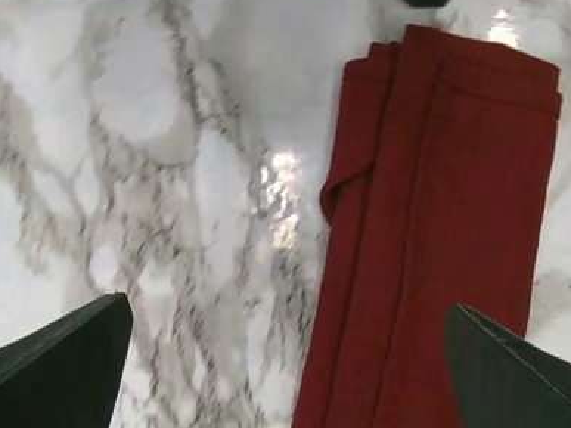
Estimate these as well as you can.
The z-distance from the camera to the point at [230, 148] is 27.8 cm.
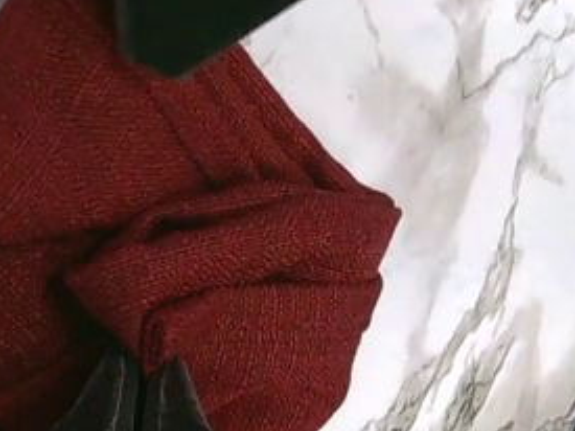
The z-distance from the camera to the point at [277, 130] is 16.7 cm.
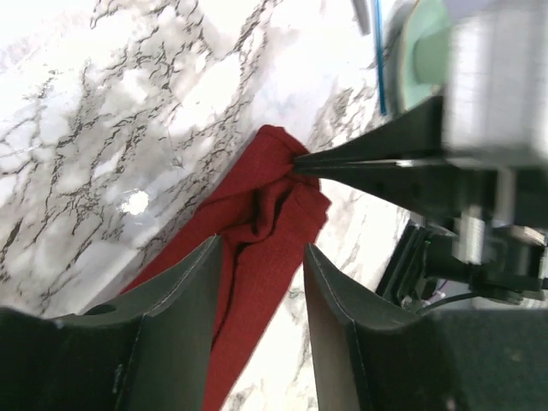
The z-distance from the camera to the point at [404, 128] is 15.4 cm.
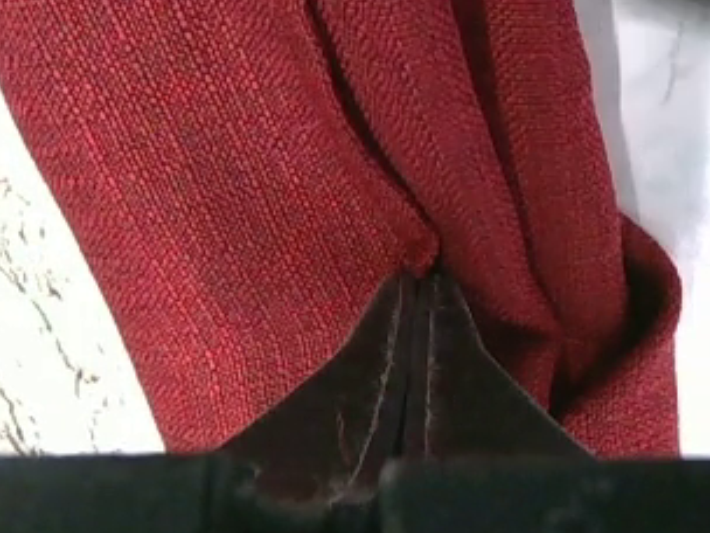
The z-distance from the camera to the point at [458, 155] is 12.7 cm.
